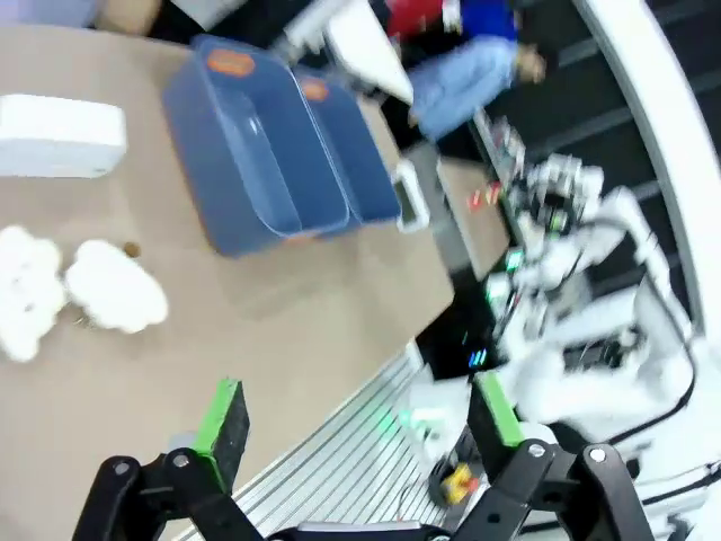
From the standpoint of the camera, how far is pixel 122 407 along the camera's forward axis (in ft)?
1.04

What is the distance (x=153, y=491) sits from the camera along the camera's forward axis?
0.08 meters

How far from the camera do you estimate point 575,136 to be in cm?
291.6

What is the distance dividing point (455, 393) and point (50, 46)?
106.8cm

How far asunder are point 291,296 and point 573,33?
338.6cm

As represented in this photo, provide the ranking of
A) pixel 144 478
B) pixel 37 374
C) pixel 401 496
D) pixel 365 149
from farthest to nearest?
pixel 401 496 → pixel 365 149 → pixel 37 374 → pixel 144 478

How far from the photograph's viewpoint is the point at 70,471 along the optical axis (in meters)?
0.25

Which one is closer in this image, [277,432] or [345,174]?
[277,432]

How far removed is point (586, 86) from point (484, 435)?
3.54 metres

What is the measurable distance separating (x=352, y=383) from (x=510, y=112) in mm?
3182

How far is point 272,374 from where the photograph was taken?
1.614 ft

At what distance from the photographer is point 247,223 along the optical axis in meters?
0.43

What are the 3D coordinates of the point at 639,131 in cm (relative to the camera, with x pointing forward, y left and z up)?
(261.0, -225.6, 117.4)

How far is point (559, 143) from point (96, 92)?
3.40 metres

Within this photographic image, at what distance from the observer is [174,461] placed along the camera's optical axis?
91 mm

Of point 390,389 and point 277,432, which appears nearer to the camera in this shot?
point 277,432

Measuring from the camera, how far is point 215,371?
0.42 meters

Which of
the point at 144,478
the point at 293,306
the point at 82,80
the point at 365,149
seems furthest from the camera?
the point at 365,149

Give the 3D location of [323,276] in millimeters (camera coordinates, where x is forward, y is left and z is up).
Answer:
(650, 58, 0)

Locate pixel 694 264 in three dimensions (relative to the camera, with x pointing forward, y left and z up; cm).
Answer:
(265.3, -285.6, 10.5)

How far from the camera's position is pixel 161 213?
1.385 feet

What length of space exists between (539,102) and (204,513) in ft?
11.74

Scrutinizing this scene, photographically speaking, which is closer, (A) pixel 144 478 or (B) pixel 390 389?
(A) pixel 144 478
